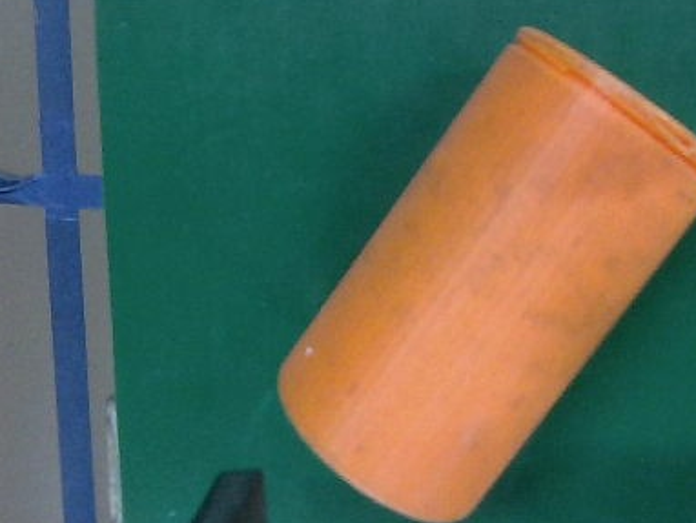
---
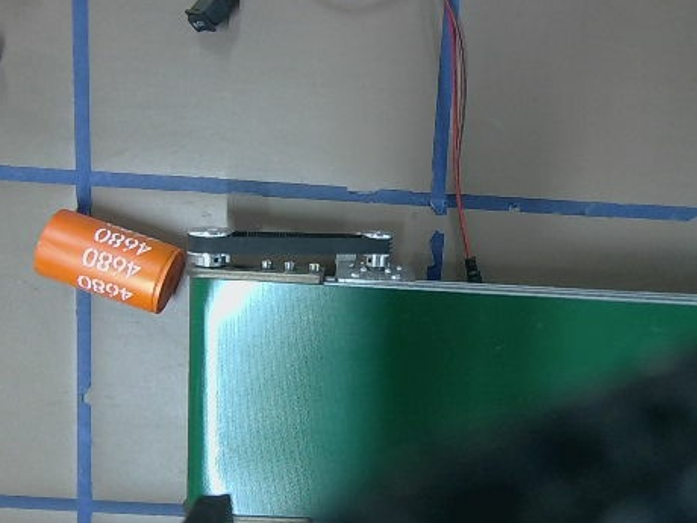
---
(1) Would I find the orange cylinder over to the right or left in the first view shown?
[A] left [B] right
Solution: [B]
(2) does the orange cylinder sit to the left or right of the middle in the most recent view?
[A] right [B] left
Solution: [B]
